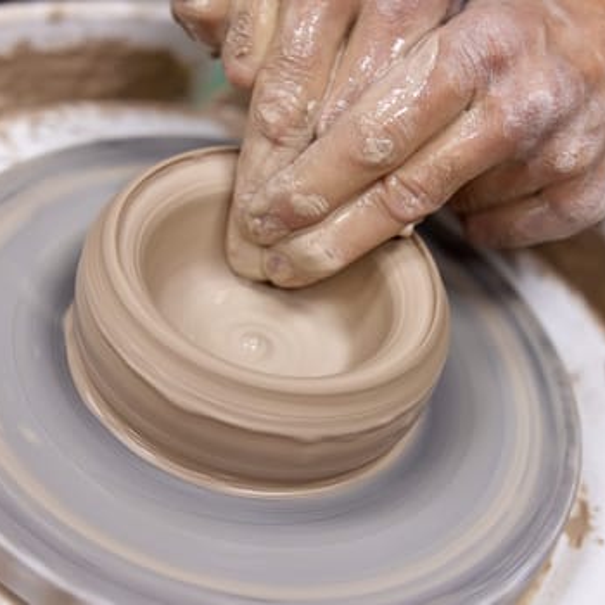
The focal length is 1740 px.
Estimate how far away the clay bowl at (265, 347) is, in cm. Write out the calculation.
Opposite edges: (66, 318), (449, 318)
True span ≈ 13.4 cm
Span in the image = 449 - 66 = 383 px
Distance from the camera = focal length × true span / span in the image = 1740 × 13.4 / 383 = 60.9 cm
